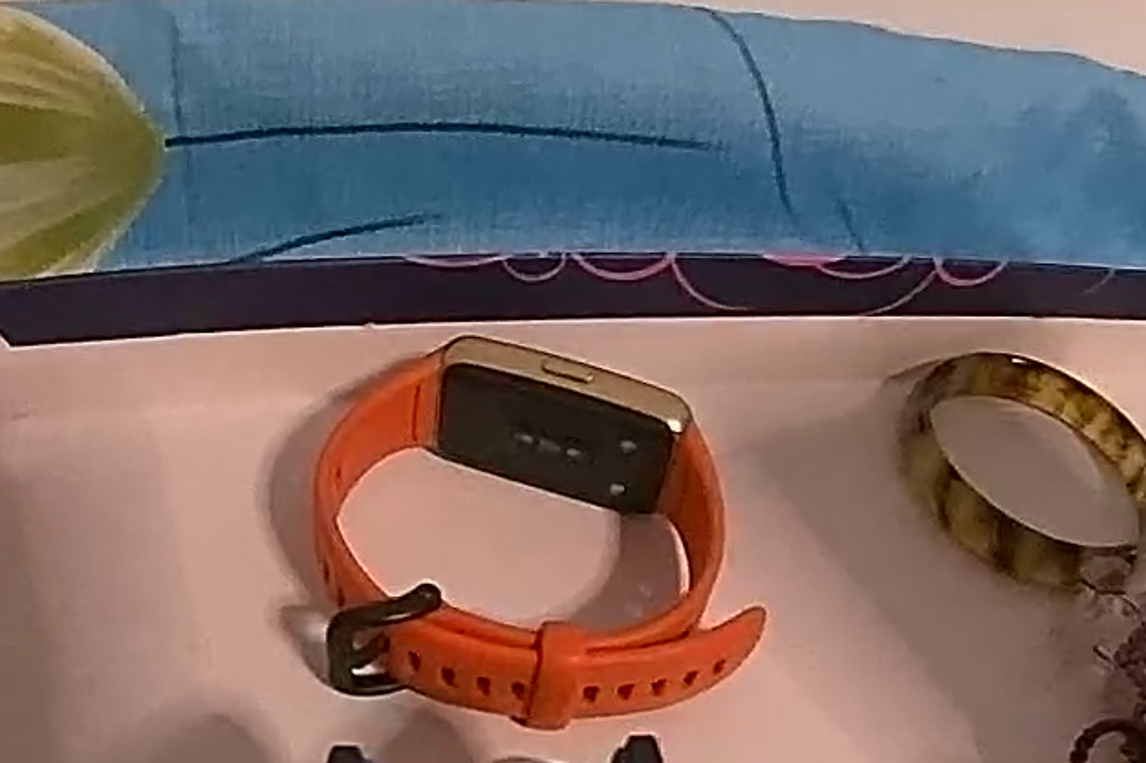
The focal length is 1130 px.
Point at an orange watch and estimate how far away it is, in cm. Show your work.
Position in the image: (573, 429)
Endpoints: (315, 551), (723, 513)
Size in pixels = √((723 − 315)² + (551 − 513)²) = 410 px
Actual size ≈ 6.4 cm
Distance = focal length × actual size / size in pixels = 1130 × 6.4 / 410 = 17.6 cm
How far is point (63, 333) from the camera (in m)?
0.19
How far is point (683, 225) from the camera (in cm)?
27.3
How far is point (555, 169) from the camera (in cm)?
26.3
